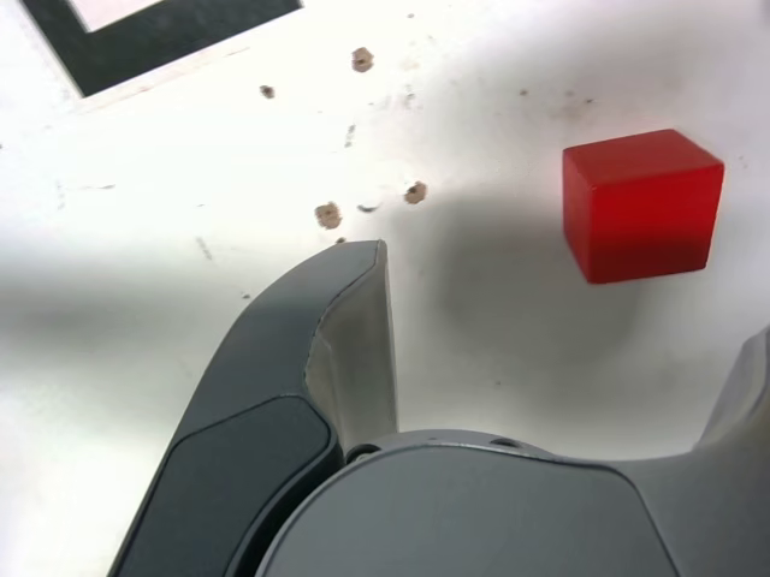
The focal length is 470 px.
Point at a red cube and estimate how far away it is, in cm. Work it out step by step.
Pixel: (643, 191)
Endpoints: (563, 216), (719, 194)
Apparent size = √((719 − 563)² + (216 − 194)²) = 158 px
Real size ≈ 5.3 cm
Distance from the camera = focal length × real size / apparent size = 470 × 5.3 / 158 = 15.8 cm
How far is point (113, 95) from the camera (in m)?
0.185
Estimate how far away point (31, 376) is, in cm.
28.8
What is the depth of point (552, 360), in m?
0.246
